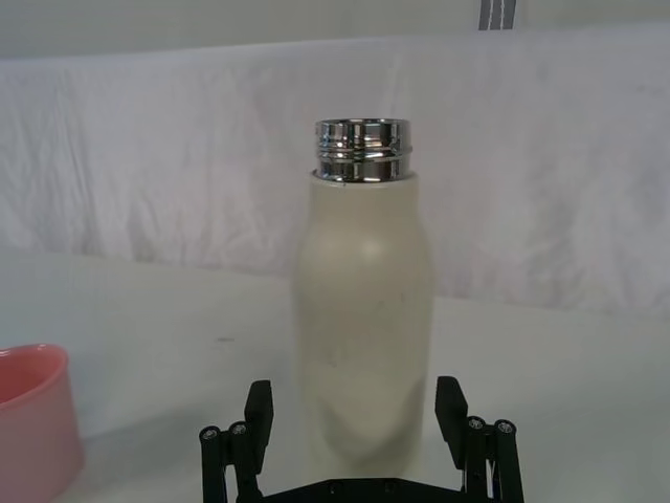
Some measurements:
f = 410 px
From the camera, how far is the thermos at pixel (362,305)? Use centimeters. 14.5
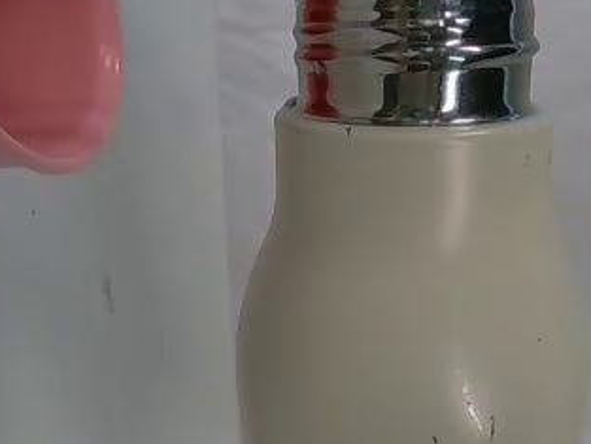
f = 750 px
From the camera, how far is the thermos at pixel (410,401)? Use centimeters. 11.4
